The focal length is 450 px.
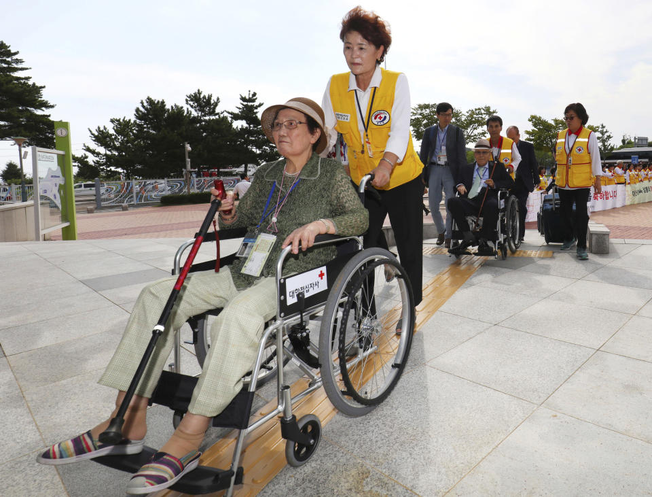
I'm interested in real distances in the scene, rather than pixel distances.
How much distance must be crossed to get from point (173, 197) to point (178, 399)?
79.8 feet

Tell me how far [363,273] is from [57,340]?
2.27 m

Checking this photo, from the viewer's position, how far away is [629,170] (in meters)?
15.7

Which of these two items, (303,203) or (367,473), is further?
(303,203)

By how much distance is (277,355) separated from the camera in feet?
5.06

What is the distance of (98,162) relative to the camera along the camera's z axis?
40750mm

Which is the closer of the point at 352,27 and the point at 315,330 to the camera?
the point at 352,27

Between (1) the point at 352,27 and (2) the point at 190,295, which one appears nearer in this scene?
(2) the point at 190,295

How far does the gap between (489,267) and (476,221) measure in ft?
1.75

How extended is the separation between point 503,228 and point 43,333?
4492 millimetres

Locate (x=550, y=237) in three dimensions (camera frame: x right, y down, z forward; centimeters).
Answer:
(286, -14, 575)

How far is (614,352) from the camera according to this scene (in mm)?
2500

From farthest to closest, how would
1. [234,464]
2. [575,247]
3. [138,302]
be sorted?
1. [575,247]
2. [138,302]
3. [234,464]

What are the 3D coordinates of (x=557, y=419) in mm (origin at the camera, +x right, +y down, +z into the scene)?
(966, 713, 1877)

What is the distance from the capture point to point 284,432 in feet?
5.04

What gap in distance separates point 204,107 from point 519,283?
1627 inches

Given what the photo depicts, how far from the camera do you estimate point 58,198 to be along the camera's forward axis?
31.8 feet

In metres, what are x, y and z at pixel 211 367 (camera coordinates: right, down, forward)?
(-0.36, 0.38, 1.42)

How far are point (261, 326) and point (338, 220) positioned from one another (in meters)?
0.54

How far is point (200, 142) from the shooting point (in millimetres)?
38281

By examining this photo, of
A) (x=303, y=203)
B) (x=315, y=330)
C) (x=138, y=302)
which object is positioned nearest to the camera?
(x=138, y=302)

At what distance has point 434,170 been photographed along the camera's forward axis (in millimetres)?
5637

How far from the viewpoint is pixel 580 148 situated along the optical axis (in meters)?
5.02
